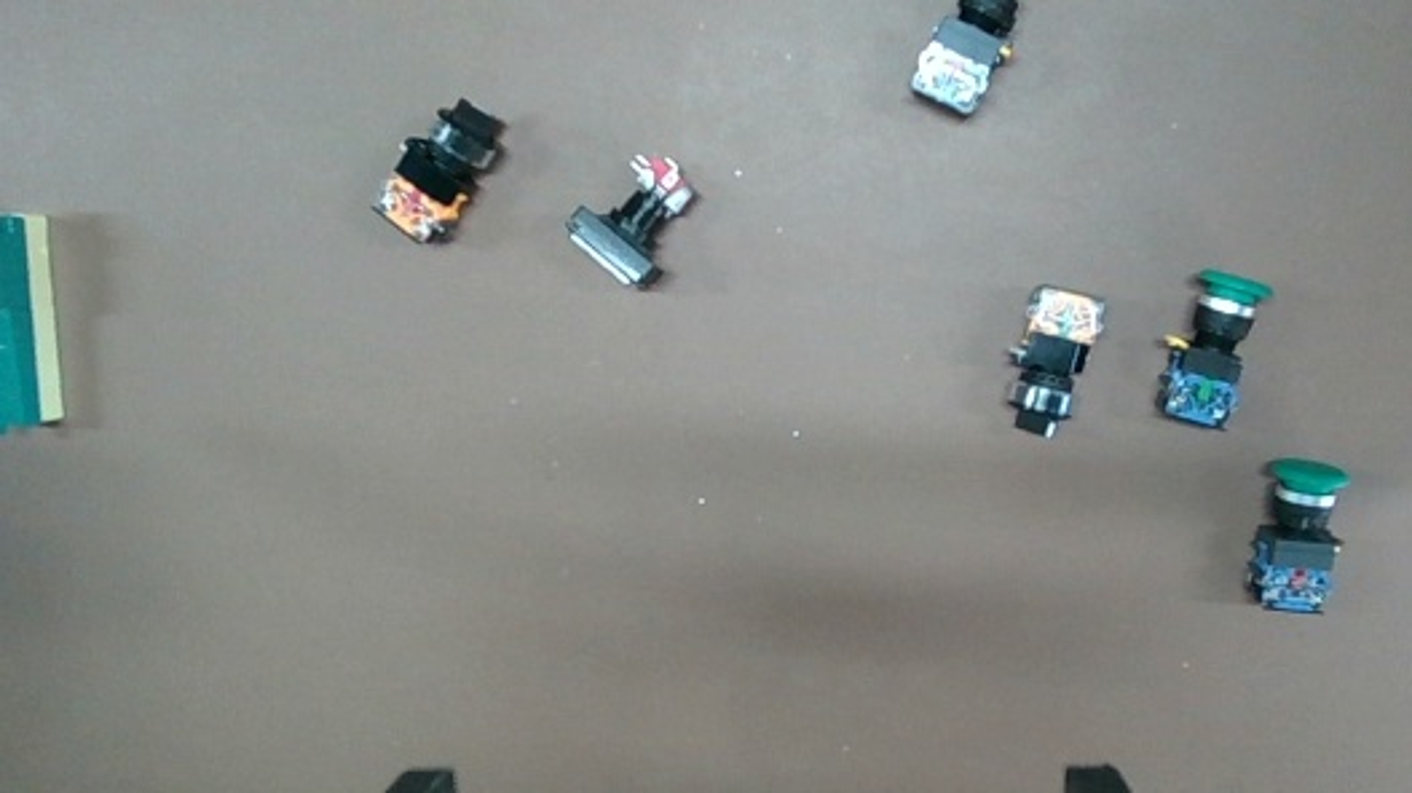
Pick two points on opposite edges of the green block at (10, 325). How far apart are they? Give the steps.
Real span ≈ 12.0 cm
Edge pixels: (10, 215), (10, 427)
Span in the image = 427 - 215 = 212 px
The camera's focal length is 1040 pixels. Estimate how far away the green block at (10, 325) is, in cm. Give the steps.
Depth = focal length · real span / span in the image = 1040 · 12.0 / 212 = 58.9 cm
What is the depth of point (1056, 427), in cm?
57.0
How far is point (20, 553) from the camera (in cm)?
63.7
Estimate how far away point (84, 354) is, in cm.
61.1
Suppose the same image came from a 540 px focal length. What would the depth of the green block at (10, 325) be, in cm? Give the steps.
Depth = focal length · real span / span in the image = 540 · 12.0 / 212 = 30.6 cm
